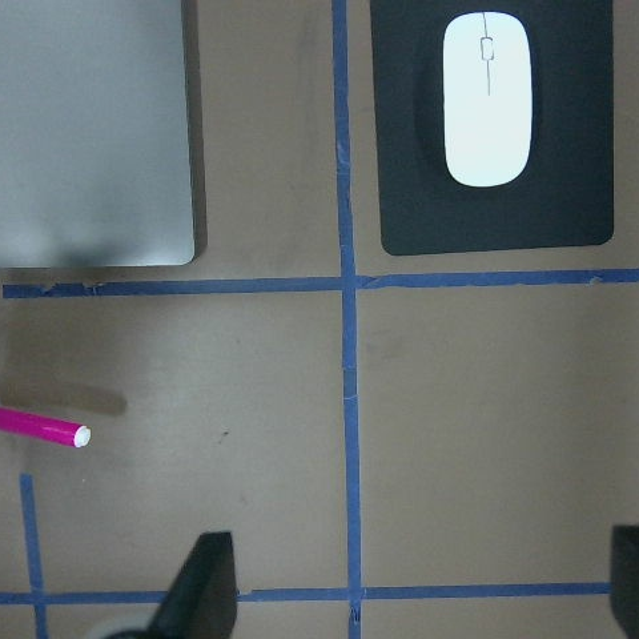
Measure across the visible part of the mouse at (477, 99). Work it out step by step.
Actual size ~ 5.7 cm
Edge pixels: (443, 99), (531, 99)
Apparent size = 531 - 443 = 88 px
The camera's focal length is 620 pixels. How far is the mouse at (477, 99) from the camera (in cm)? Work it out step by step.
Distance from the camera = focal length * actual size / apparent size = 620 * 5.7 / 88 = 40.2 cm
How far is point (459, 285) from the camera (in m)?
0.443
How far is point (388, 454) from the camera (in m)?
0.462
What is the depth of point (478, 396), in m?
0.455
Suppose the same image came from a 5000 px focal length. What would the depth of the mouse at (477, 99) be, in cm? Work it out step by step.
Distance from the camera = focal length * actual size / apparent size = 5000 * 5.7 / 88 = 323.9 cm
